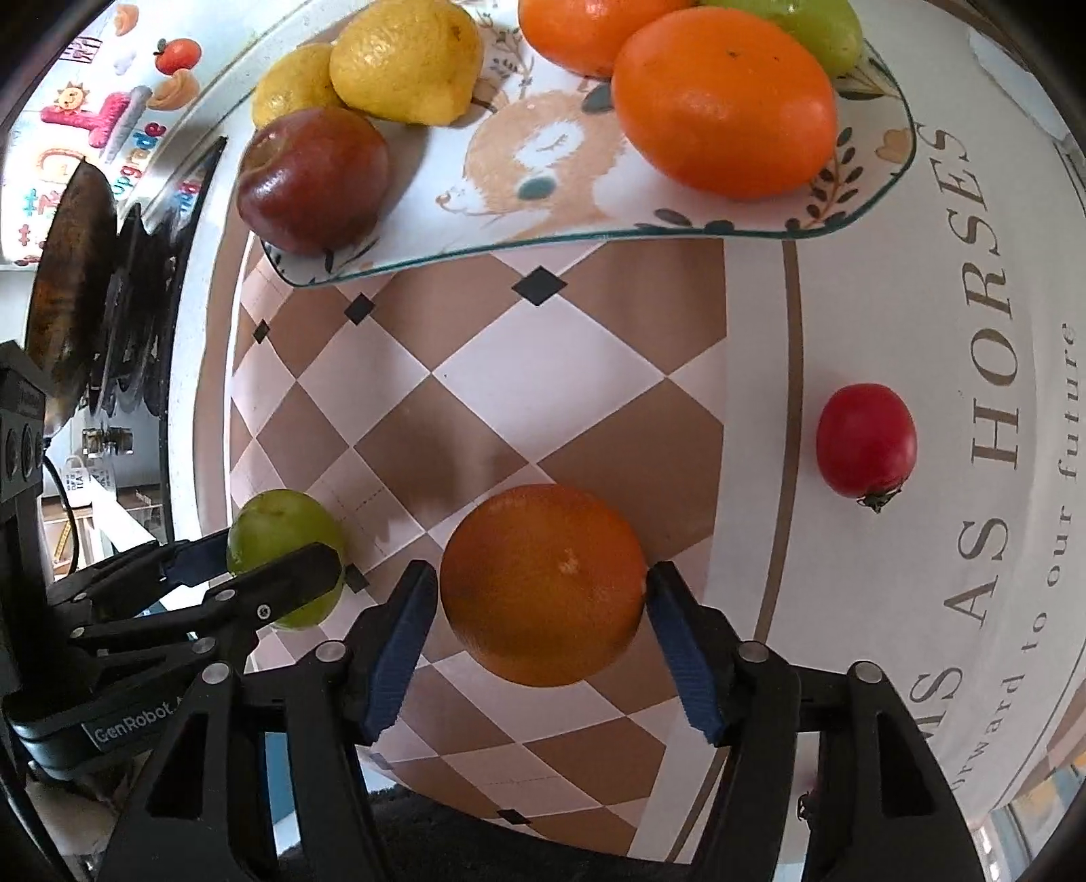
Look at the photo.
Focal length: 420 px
Which is farther out, the bear-picture plate or the small red tomato? Answer: bear-picture plate
Edge to edge, how wide is the dark orange, in inches? Digits only. Answer: 2.1
I want to know how far the red apple is from the camera. I need it in inches. Digits only. Answer: 4.1
